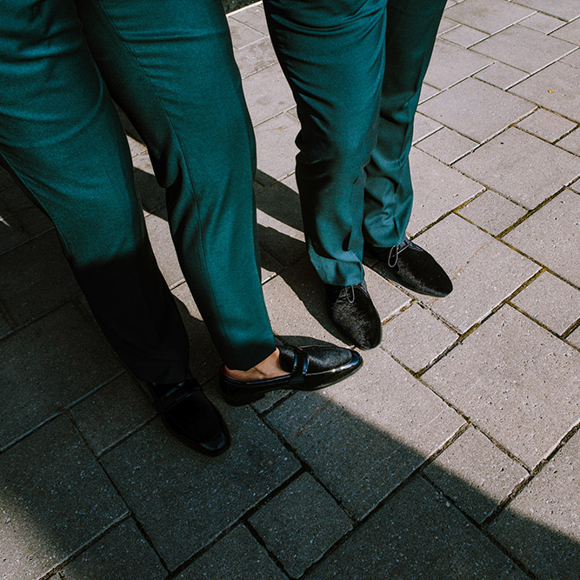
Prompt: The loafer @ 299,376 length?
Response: 0.28 metres.

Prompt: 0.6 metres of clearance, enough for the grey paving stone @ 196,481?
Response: Yes.

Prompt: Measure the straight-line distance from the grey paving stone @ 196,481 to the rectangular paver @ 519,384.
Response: 0.66 metres.

